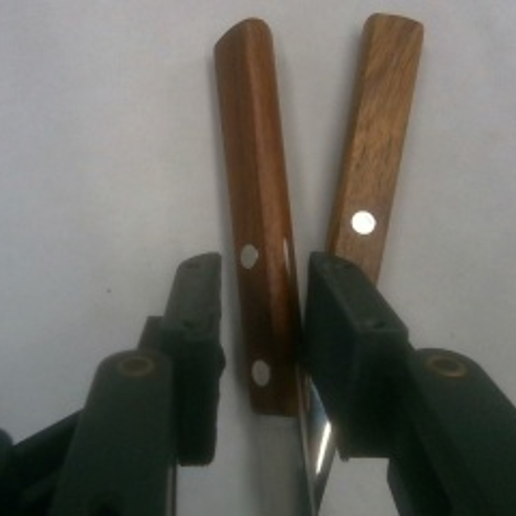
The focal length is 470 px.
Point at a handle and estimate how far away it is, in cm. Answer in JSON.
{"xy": [244, 48], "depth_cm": 11.9}
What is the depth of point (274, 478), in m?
0.117
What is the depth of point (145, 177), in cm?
12.7
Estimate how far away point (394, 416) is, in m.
0.068
